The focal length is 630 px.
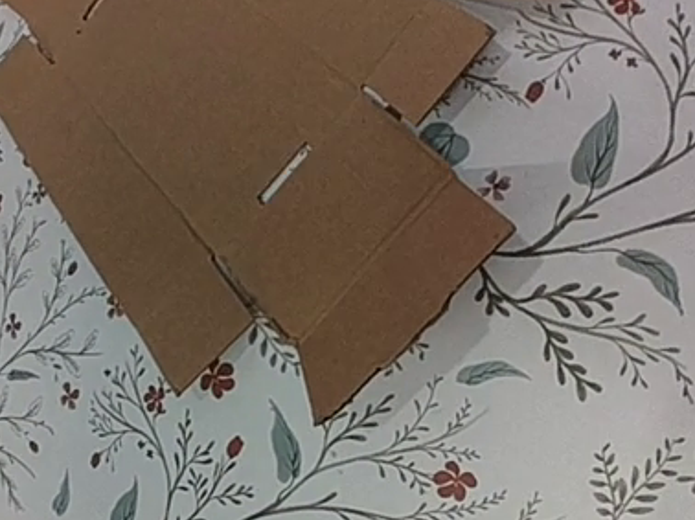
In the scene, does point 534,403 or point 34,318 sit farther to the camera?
point 34,318

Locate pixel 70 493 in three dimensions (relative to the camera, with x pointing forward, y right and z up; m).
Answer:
(0.276, -0.137, -0.116)

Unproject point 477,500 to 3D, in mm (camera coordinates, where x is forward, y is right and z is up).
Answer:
(200, 46, -81)

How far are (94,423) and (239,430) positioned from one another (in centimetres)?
8.5

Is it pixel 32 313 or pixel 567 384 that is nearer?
pixel 567 384

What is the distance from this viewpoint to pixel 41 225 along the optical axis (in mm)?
312

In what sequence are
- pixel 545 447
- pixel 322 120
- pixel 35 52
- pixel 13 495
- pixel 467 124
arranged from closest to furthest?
pixel 545 447
pixel 467 124
pixel 322 120
pixel 13 495
pixel 35 52

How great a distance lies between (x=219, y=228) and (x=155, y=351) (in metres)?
0.058

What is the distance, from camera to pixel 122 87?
0.978 ft

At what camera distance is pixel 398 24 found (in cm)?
23.8

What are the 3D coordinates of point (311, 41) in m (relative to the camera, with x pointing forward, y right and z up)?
(0.254, -0.013, 0.092)

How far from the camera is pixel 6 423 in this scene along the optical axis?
0.997 ft

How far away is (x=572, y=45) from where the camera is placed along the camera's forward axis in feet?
0.689

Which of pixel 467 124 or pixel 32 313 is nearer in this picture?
pixel 467 124

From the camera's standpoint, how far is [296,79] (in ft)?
0.835

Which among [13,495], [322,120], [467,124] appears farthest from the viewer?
[13,495]

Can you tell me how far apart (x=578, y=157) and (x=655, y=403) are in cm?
8.5

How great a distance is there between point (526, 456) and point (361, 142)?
0.421 ft

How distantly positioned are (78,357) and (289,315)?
0.403 feet

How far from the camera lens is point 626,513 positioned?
0.179 metres

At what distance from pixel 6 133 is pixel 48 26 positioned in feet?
0.234

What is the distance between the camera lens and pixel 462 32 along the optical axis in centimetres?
22.4

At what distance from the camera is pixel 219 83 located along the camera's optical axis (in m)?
0.272
